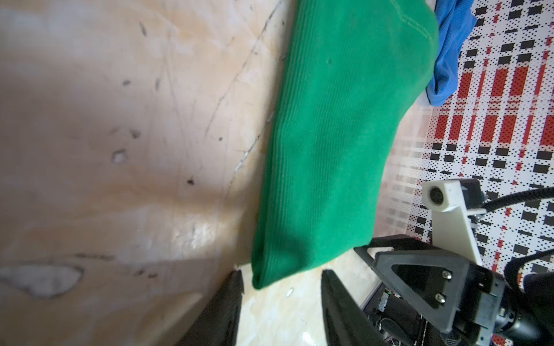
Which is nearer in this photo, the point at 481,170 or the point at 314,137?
the point at 314,137

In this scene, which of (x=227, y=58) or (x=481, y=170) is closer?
(x=227, y=58)

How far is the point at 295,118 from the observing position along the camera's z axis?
9.2 cm

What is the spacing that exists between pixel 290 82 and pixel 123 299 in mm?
99

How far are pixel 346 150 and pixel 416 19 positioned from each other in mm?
94

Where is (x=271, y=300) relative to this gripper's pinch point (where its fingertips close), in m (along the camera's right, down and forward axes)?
(-0.004, 0.026, 0.031)

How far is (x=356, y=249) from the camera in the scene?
8.97 inches

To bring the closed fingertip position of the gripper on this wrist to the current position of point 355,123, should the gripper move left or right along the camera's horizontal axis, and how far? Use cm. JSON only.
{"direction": "right", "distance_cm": 4.5}

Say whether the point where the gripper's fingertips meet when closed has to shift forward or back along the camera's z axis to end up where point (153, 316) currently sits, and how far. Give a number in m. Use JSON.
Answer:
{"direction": "back", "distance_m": 0.023}

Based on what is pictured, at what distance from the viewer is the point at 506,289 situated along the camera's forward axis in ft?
0.625

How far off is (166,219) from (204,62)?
54 mm

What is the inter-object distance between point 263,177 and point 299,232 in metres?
0.032

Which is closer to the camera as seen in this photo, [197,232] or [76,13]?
[76,13]

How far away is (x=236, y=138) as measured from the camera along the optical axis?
0.084m

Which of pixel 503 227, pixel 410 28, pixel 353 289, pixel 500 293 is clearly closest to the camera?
pixel 410 28

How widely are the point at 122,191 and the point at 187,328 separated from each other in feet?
0.205

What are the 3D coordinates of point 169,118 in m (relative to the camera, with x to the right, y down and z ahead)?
(-0.036, -0.016, 0.064)

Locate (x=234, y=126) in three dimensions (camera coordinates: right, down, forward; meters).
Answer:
(-0.019, -0.018, 0.082)

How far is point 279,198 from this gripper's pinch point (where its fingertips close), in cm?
3.9

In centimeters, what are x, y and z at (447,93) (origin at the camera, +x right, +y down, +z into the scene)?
(33.0, -14.2, 38.2)

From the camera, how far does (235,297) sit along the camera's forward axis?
0.083 meters

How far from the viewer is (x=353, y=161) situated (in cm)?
11.8

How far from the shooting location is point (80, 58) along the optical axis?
0.156 ft

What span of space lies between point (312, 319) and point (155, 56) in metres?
0.210

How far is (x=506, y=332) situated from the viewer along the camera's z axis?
19.3cm

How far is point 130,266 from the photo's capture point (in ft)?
0.207

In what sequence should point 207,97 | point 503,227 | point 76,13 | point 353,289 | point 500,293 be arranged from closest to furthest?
point 76,13 → point 207,97 → point 500,293 → point 353,289 → point 503,227
